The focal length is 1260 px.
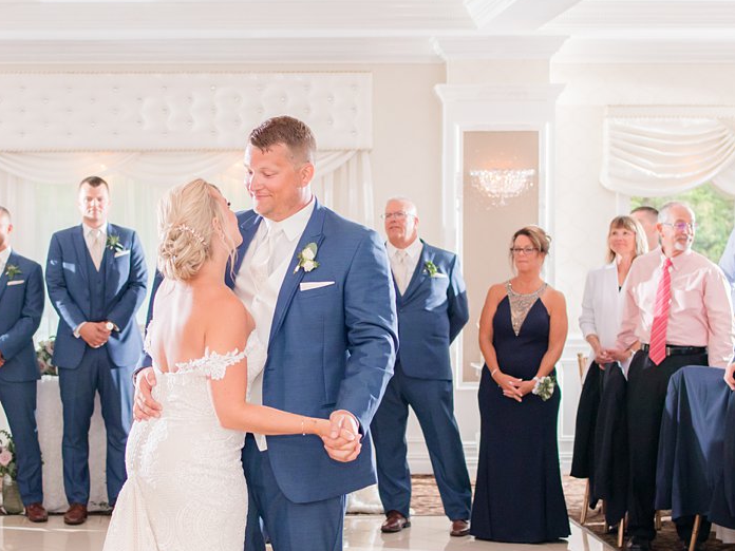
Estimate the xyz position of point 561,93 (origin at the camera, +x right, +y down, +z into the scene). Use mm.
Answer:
(1494, -1406, 9928)

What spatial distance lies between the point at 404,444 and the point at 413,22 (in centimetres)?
350

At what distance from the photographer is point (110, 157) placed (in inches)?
386

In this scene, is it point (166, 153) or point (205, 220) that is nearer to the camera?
point (205, 220)

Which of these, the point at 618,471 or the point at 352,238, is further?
the point at 618,471

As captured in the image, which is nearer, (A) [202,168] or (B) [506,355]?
(B) [506,355]

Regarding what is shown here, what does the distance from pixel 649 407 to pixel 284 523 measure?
363 centimetres

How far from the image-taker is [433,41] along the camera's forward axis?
9.53 meters

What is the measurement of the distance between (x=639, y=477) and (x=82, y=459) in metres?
3.28

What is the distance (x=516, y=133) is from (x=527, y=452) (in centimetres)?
352

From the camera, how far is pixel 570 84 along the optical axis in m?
10.1

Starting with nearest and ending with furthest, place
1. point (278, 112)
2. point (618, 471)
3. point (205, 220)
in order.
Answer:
point (205, 220)
point (618, 471)
point (278, 112)

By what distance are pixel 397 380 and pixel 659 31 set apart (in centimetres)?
399

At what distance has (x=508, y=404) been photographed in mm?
6786

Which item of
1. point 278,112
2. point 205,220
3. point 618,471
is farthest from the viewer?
point 278,112

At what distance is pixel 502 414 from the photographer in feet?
22.3

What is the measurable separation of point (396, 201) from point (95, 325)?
6.36 ft

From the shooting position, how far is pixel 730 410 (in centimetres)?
602

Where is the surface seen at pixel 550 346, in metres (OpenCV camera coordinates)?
(0.98, 0.38, 6.81)

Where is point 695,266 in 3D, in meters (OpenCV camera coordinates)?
(1.67, -0.04, 6.54)

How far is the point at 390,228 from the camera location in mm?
7182

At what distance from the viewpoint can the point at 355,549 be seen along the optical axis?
21.8 ft

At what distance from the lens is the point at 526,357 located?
6.83m
